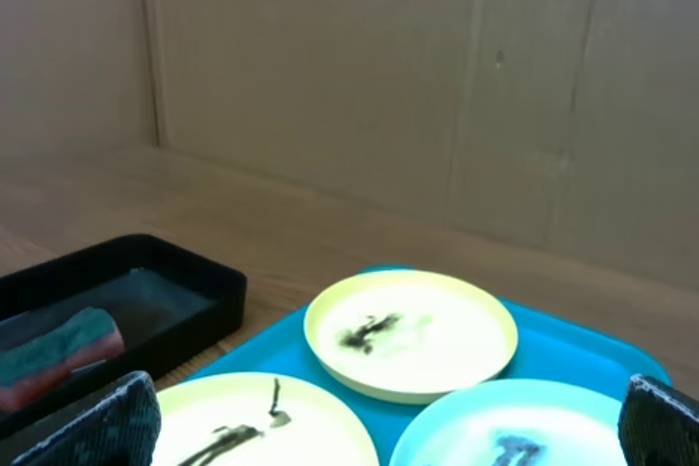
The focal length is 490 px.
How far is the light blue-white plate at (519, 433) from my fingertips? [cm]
27.4 centimeters
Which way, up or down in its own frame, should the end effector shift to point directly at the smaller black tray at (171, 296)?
down
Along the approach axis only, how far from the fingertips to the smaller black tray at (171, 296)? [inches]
13.2 inches
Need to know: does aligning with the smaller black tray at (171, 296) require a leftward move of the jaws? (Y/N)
Y
